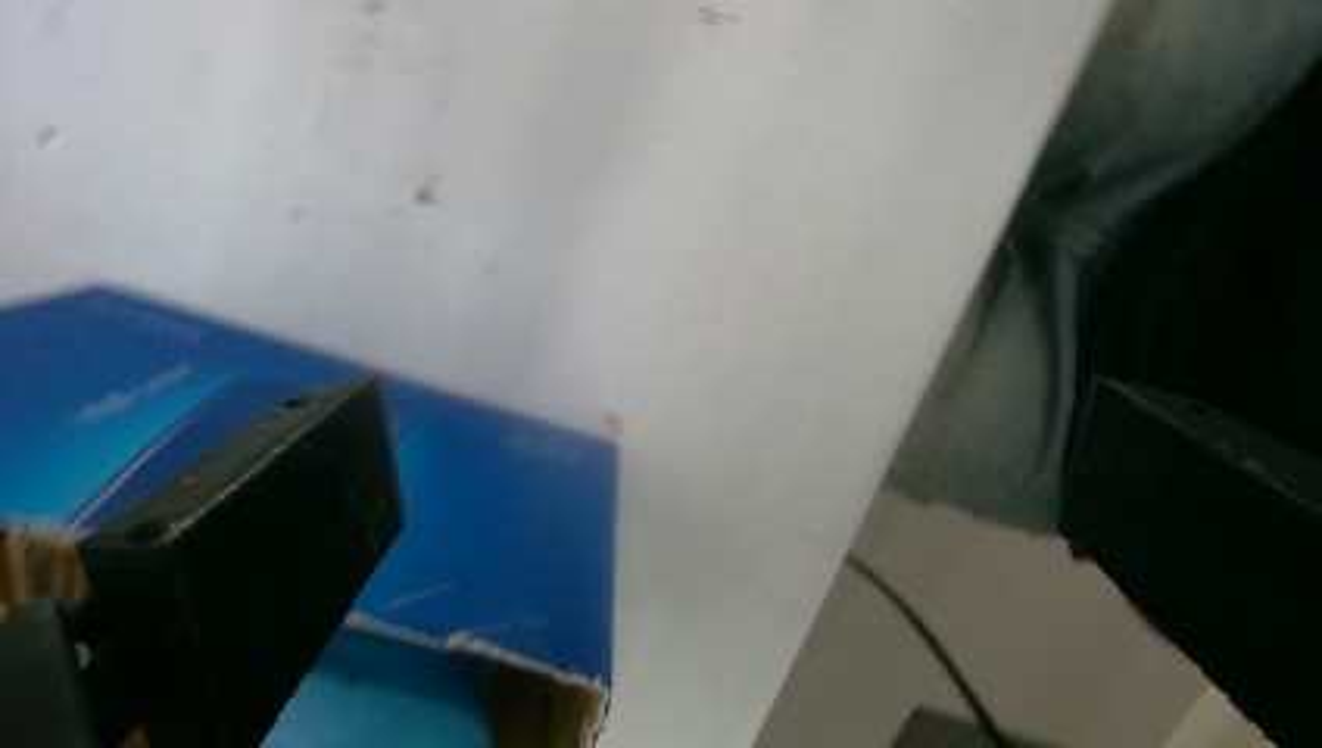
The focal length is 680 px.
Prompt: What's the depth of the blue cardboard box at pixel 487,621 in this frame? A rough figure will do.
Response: 194 mm

